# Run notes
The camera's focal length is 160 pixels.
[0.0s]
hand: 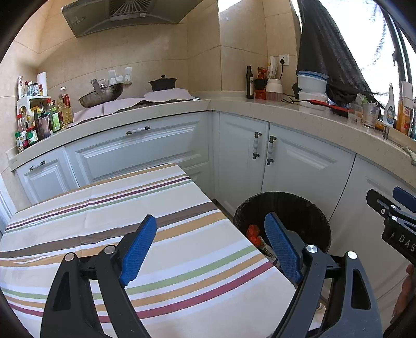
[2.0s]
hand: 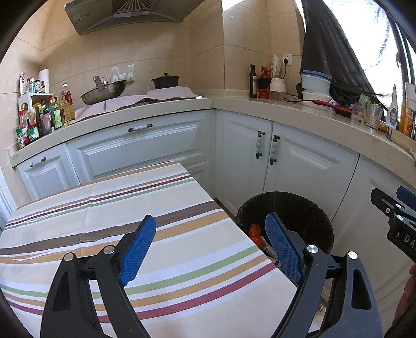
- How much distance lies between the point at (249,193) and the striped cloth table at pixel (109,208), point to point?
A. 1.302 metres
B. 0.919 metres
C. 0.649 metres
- C
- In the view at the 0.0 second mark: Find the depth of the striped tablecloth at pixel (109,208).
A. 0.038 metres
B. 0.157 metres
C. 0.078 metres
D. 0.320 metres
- D
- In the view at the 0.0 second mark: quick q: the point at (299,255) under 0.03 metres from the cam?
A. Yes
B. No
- B
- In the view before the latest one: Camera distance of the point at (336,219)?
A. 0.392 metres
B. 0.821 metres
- A
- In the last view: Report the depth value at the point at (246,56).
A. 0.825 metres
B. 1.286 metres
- A
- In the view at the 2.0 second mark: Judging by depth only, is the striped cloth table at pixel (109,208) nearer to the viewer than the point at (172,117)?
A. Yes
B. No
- A
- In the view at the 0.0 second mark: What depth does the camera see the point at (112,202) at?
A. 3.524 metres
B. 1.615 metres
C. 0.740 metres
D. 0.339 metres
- D
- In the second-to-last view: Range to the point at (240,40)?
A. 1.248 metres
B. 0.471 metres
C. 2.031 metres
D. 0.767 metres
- D
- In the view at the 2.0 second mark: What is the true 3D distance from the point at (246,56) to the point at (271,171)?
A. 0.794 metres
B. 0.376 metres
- A
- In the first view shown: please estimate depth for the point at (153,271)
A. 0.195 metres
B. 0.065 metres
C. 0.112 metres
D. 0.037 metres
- A
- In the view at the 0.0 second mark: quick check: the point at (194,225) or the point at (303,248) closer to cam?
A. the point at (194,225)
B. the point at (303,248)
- B
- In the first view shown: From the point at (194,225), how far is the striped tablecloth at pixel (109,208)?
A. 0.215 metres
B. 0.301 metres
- A
